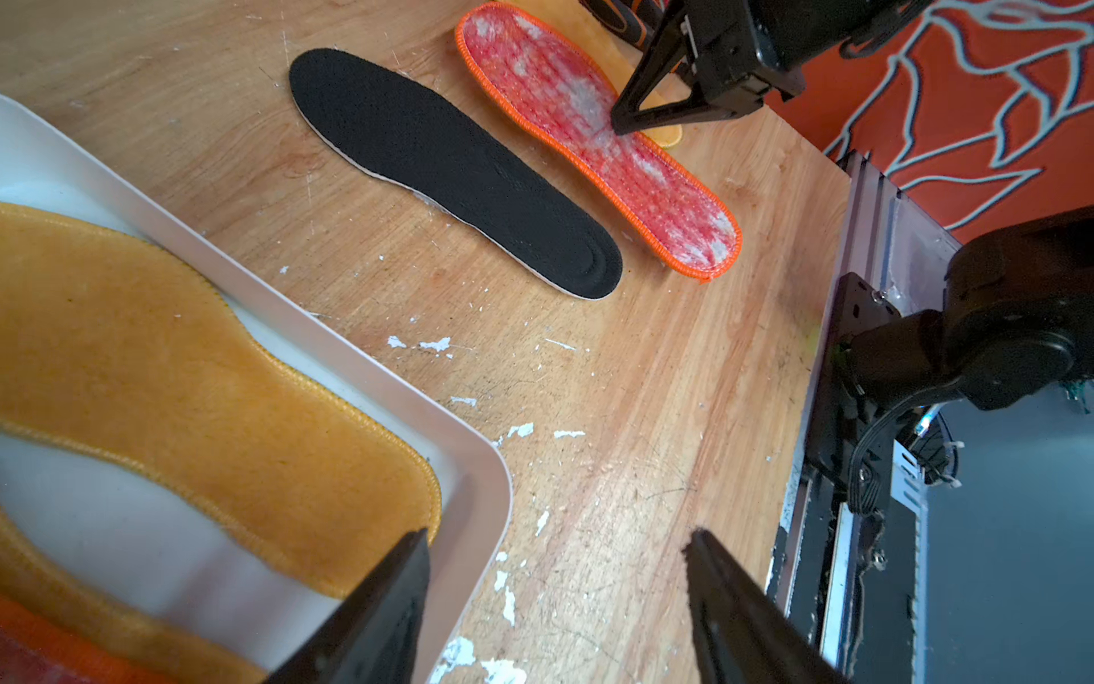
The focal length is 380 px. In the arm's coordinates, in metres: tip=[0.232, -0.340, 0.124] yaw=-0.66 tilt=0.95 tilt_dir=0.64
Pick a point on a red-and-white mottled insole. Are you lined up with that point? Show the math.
Red-and-white mottled insole: pixel (548, 86)
Where the gripper would land if lowered straight down: (494, 538)
Gap right in the image: about 0.027 m
Gap up in the image: about 0.289 m
Image right, in the arm's axes = (cos(yaw), sin(yaw)) = (cos(-0.66), sin(-0.66)) = (0.790, -0.613)
Image up, in the arm's axes = (-sin(yaw), cos(yaw)) = (0.613, 0.790)
Move = gap right * image right + gap up * image up = 0.027 * (0.790, -0.613) + 0.289 * (0.613, 0.790) = (0.198, 0.212) m
Goal = tip + move = (0.232, -0.340) + (0.198, 0.212) = (0.430, -0.128) m
Distance to move = sqrt(0.198^2 + 0.212^2) = 0.290 m
Lined up (within 0.02 m)? 0.290 >= 0.02, so no
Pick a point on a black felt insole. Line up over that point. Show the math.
Black felt insole: pixel (378, 117)
Where the gripper would land if lowered straight down: (494, 538)
Gap right in the image: about -0.083 m
Gap up in the image: about 0.221 m
Image right, in the arm's axes = (cos(yaw), sin(yaw)) = (cos(-0.66), sin(-0.66)) = (0.790, -0.613)
Image up, in the arm's axes = (-sin(yaw), cos(yaw)) = (0.613, 0.790)
Move = gap right * image right + gap up * image up = -0.083 * (0.790, -0.613) + 0.221 * (0.613, 0.790) = (0.070, 0.225) m
Goal = tip + move = (0.232, -0.340) + (0.070, 0.225) = (0.302, -0.115) m
Distance to move = sqrt(0.070^2 + 0.225^2) = 0.236 m
Lined up already (within 0.02 m)? 0.236 >= 0.02, so no
